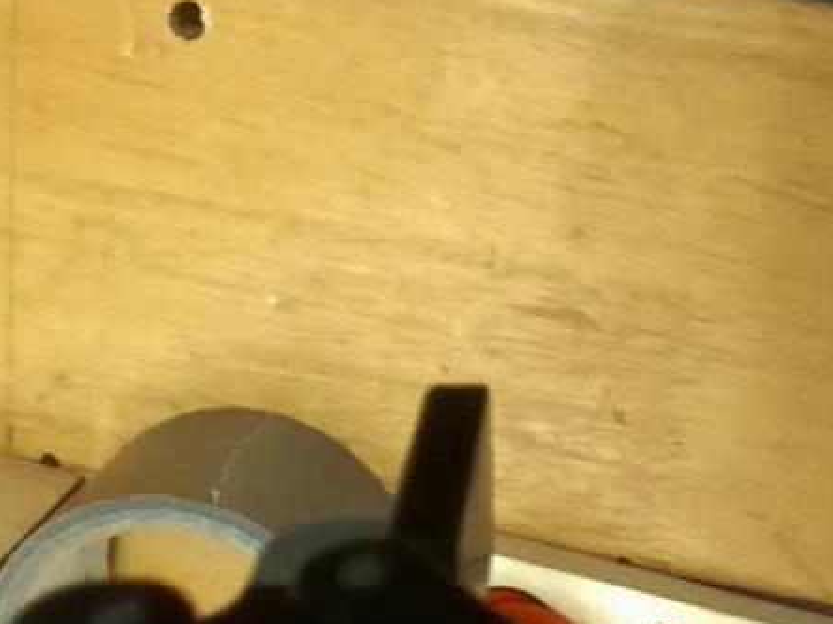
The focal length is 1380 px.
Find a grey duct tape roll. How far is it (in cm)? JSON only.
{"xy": [232, 476], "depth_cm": 30.4}
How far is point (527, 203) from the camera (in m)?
0.316
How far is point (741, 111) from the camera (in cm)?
30.5
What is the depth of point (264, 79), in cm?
31.4
